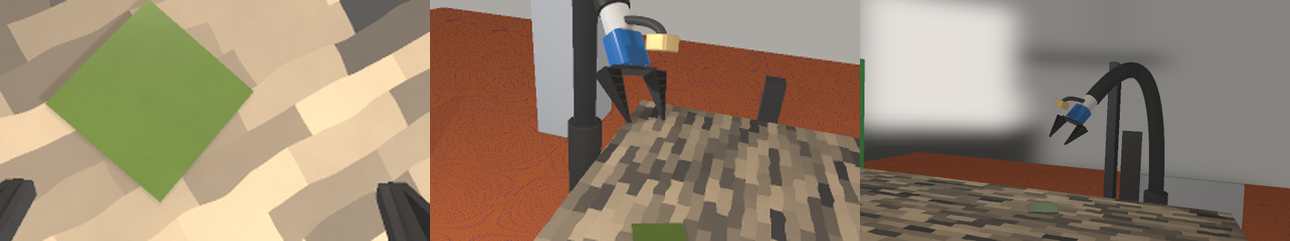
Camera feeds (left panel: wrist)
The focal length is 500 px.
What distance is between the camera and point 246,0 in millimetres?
338

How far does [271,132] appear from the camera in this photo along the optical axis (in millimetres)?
331

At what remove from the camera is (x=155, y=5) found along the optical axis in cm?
32.3

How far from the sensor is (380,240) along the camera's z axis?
1.103 ft
